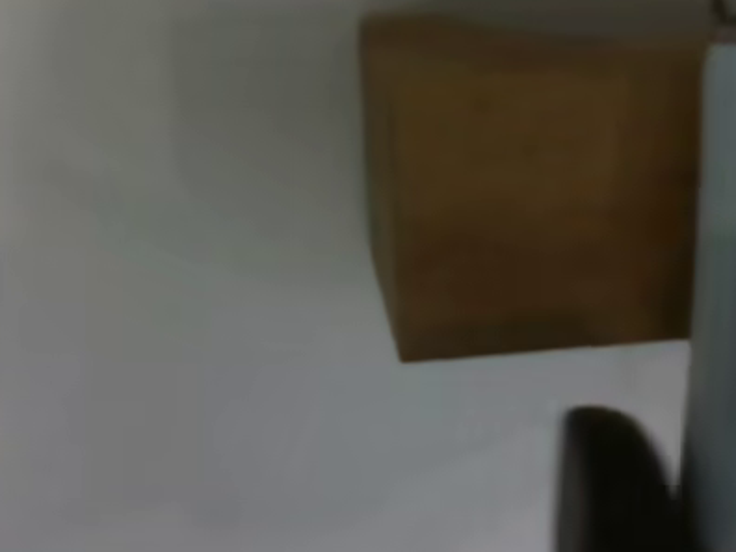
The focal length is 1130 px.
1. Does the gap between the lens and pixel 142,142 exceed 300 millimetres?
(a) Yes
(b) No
(b) No
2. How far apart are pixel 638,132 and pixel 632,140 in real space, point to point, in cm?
0.1 centimetres
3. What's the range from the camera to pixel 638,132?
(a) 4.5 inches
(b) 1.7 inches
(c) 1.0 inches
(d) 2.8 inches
(a) 4.5 inches
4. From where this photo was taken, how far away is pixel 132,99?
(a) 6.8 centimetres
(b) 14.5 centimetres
(b) 14.5 centimetres
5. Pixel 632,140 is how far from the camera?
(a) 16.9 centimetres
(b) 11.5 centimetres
(b) 11.5 centimetres
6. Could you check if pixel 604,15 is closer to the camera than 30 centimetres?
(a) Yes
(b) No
(a) Yes
